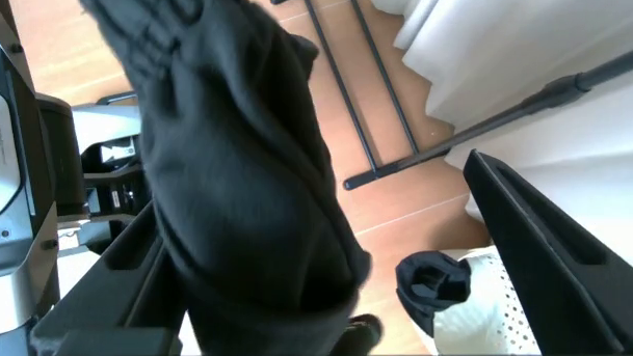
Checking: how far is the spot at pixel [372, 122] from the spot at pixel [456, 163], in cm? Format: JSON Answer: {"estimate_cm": 32.5}
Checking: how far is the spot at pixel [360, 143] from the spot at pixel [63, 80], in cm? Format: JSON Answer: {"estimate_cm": 103.3}
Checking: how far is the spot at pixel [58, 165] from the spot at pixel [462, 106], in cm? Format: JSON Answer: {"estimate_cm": 106.0}
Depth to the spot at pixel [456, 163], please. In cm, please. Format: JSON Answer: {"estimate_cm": 116.1}
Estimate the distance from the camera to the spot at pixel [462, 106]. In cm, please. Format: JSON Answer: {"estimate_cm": 108.5}
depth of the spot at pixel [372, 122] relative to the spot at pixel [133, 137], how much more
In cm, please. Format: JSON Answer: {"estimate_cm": 22.8}
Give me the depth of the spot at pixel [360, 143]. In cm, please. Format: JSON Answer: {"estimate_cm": 116.2}
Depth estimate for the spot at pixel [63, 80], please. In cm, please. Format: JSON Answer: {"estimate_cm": 113.8}
